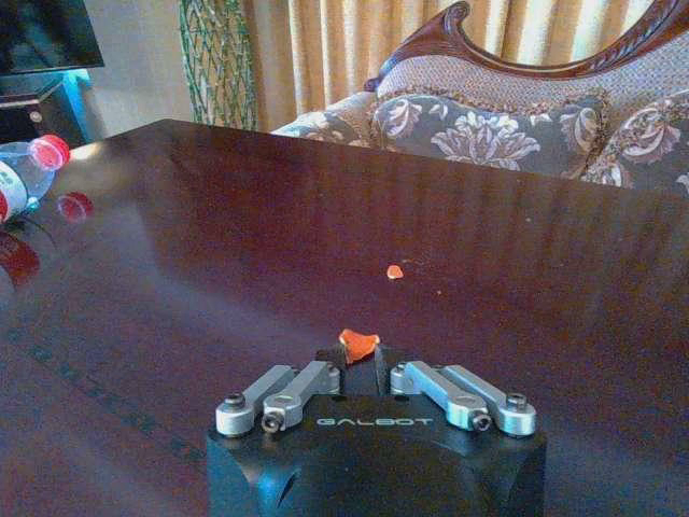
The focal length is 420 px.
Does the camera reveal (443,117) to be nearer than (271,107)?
Yes

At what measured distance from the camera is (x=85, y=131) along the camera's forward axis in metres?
2.265

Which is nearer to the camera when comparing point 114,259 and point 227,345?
point 227,345

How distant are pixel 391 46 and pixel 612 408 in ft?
7.210

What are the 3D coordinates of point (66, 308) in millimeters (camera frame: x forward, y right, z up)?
(276, -180, -31)

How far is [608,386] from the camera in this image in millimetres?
206

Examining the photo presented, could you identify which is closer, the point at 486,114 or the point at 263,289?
the point at 263,289

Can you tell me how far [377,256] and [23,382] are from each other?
0.225 m

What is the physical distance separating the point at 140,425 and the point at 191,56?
1989 millimetres

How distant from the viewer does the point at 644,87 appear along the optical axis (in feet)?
3.920

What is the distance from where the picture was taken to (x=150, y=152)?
20.65 inches

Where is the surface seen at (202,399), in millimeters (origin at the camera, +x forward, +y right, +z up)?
(212, -69, -69)

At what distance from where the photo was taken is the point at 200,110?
1.967m

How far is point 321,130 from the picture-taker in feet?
4.298

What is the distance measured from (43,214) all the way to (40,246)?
0.213 feet

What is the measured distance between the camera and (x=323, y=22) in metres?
2.125

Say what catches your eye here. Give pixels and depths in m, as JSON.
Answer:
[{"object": "tabletop", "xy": [216, 248], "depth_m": 0.328}, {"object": "red cap", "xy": [48, 151], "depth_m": 0.410}]

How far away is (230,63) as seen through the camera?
1.923 metres
